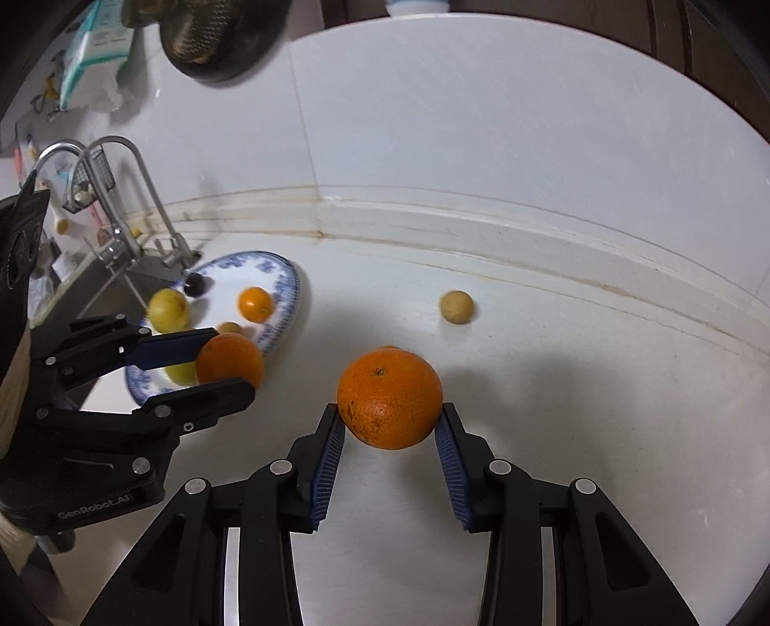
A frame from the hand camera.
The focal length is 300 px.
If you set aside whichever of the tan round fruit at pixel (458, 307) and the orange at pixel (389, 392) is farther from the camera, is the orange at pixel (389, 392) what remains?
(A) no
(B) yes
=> B
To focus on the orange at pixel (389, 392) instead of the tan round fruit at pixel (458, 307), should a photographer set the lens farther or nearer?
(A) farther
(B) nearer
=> B
